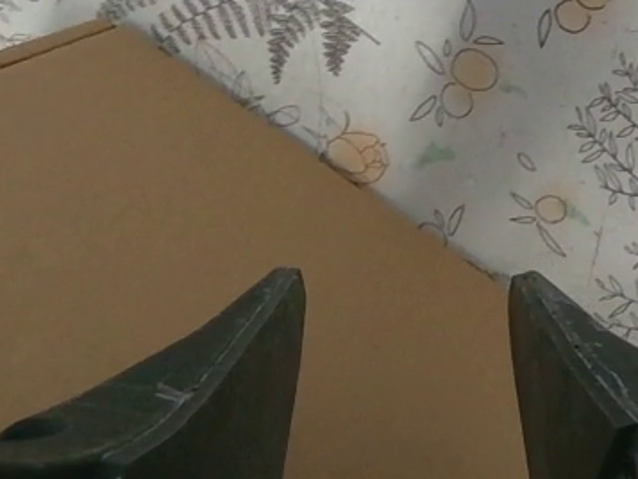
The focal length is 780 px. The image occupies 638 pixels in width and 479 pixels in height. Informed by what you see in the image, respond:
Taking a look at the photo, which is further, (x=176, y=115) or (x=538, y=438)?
(x=176, y=115)

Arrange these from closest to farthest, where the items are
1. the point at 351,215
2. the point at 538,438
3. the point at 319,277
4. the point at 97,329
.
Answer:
1. the point at 538,438
2. the point at 97,329
3. the point at 319,277
4. the point at 351,215

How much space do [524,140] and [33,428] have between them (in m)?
0.156

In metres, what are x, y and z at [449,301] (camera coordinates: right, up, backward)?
(0.035, -0.016, -0.204)

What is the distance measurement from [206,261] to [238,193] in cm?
2.7

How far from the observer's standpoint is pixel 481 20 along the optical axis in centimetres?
19.6

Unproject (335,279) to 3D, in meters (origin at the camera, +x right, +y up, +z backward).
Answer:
(0.004, -0.010, -0.194)

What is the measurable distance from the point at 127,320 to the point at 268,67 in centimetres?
9.6

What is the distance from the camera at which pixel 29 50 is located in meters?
0.217

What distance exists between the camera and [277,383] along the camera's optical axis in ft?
0.393

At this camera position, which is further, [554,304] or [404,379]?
[404,379]

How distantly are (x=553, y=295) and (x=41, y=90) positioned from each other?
147mm

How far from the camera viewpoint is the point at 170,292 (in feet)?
0.572

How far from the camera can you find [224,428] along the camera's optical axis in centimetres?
8.8

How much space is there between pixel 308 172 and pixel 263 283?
0.308 feet

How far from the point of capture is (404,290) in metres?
0.201

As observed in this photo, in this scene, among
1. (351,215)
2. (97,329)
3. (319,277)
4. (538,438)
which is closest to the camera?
(538,438)

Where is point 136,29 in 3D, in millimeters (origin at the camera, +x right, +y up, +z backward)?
(-56, 66, -244)

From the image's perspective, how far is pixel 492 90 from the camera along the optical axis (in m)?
0.201

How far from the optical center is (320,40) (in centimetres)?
21.8

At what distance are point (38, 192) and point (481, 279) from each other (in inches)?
4.58

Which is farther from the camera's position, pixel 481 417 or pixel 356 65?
pixel 356 65

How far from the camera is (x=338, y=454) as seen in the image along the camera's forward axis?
0.513ft
